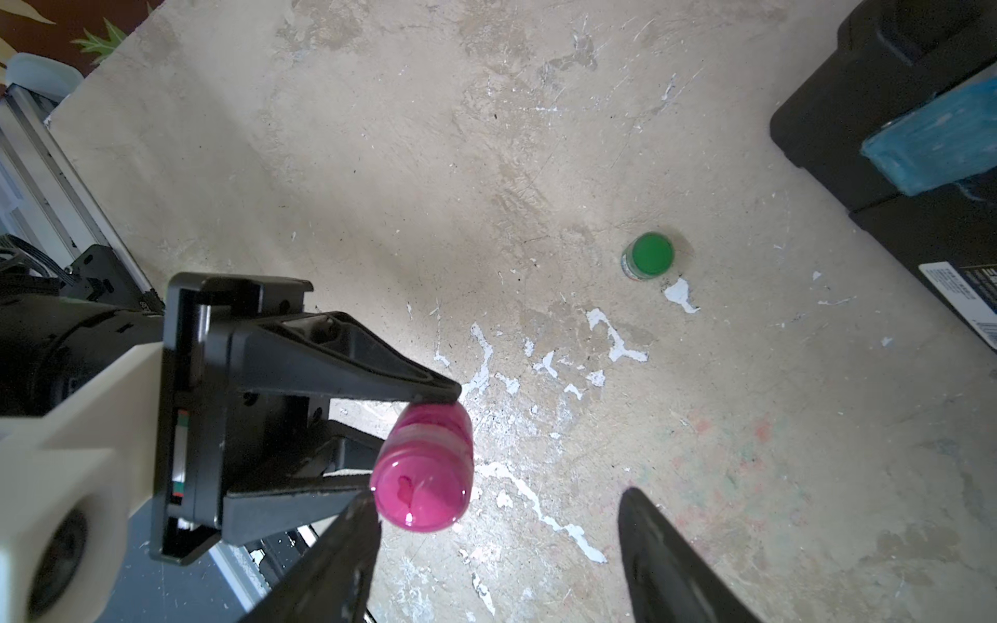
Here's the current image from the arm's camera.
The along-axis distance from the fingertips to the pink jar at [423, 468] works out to 16 millimeters.
